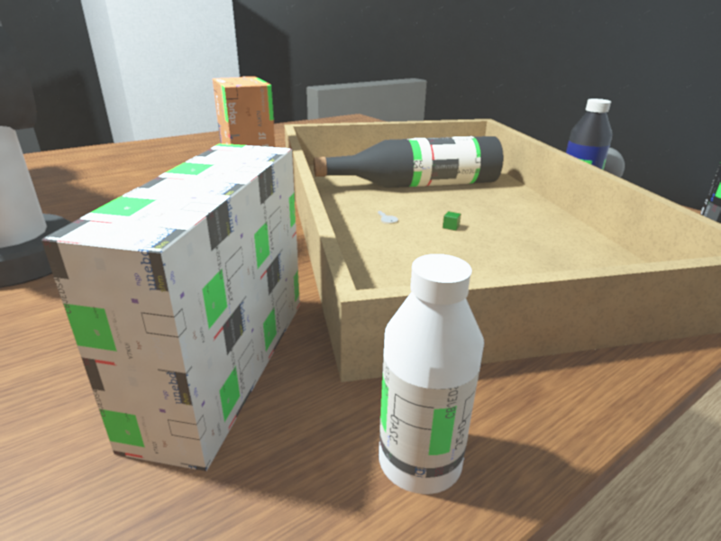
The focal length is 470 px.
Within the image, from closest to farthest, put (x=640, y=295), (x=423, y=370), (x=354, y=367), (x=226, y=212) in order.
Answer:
1. (x=423, y=370)
2. (x=226, y=212)
3. (x=354, y=367)
4. (x=640, y=295)

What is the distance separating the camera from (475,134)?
3.022 feet

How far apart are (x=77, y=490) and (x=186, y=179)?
204 mm

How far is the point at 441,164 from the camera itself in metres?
0.74

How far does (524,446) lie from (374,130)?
0.68 m

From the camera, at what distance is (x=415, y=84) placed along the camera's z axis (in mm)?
2062

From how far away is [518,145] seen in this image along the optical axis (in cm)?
81.0

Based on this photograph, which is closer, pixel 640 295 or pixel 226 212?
pixel 226 212

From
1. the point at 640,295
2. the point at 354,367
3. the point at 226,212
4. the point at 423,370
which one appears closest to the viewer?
the point at 423,370

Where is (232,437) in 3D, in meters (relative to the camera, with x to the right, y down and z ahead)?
(-0.088, 0.114, 0.324)

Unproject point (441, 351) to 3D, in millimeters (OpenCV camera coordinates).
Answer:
(41, 41, 241)

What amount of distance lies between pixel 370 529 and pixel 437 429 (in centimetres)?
7.0

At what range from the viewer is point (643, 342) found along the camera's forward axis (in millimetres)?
425

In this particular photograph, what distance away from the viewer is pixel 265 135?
67.6 centimetres

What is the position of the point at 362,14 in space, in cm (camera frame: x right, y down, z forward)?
(1.2, -135.5, 251.3)

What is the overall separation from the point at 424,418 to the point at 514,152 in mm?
676

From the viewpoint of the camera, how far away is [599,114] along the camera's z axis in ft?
2.25

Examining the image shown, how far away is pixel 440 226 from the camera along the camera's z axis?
64.0cm

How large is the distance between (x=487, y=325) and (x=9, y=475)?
340 mm

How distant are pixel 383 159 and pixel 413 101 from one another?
1494mm

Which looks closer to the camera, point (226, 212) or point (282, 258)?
point (226, 212)

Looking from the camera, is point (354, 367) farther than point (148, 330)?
Yes

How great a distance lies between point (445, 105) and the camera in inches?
109.31
